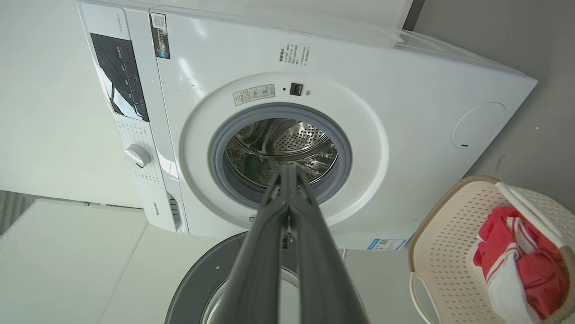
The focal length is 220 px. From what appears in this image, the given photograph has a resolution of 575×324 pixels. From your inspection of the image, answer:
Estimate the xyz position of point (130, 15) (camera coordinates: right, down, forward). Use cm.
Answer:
(-23.7, -22.3, 33.0)

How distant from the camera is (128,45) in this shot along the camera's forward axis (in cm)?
36.1

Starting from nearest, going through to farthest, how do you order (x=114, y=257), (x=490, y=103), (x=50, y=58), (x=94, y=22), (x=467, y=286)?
(x=94, y=22)
(x=490, y=103)
(x=467, y=286)
(x=50, y=58)
(x=114, y=257)

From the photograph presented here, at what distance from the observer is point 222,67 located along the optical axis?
37.1cm

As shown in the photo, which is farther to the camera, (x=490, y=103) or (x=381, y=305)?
(x=381, y=305)

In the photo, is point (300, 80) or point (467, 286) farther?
point (467, 286)

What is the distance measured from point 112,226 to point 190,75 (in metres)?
1.24

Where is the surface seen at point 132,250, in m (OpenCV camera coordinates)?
(-0.768, 0.454, 1.103)

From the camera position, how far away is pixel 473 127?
454 millimetres

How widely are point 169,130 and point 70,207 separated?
1.34 m

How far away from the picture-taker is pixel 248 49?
35.3 cm

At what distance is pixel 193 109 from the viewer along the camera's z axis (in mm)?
424

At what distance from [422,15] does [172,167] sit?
995mm

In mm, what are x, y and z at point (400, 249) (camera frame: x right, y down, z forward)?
(424, 326, 806)

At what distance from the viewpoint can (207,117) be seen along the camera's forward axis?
1.474 ft

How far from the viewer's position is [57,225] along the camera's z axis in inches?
45.98

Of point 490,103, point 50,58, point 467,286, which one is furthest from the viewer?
point 50,58

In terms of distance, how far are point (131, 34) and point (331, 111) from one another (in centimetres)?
36.7

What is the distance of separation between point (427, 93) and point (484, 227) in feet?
0.97

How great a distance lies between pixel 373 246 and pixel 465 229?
0.999 ft

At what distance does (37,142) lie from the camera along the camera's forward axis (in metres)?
1.03

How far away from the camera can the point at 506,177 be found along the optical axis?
0.46 meters

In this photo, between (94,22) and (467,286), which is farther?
(467,286)
